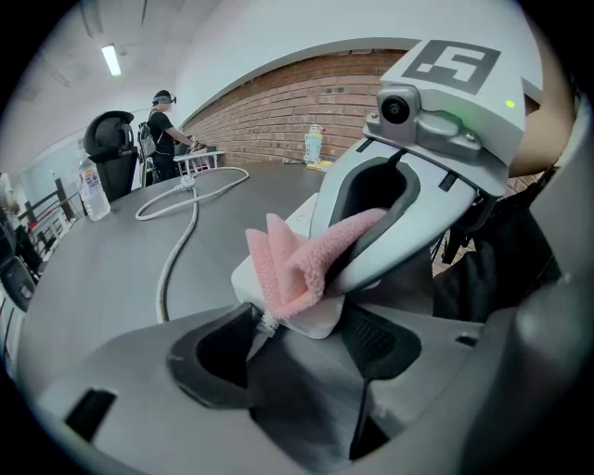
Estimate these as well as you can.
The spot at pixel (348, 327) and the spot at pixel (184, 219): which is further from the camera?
the spot at pixel (184, 219)

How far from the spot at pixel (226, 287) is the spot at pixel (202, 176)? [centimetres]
about 51.9 cm

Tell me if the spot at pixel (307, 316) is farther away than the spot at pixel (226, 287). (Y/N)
N

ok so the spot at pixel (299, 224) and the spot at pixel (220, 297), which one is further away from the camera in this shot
the spot at pixel (299, 224)

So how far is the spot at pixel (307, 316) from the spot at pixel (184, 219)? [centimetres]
about 25.4 cm

